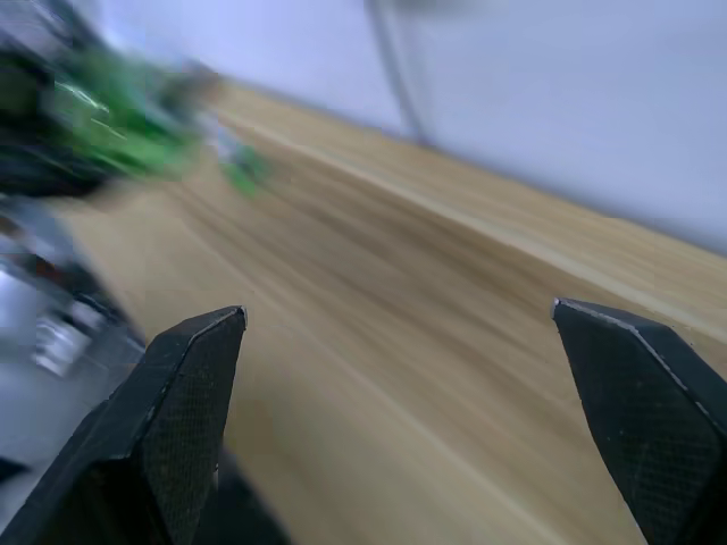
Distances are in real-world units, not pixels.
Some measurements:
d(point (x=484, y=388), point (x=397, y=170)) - 0.226 meters
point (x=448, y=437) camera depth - 0.280 meters
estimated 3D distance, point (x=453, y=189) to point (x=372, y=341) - 0.153 meters
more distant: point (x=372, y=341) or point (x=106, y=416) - point (x=372, y=341)
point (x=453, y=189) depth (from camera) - 0.391 meters
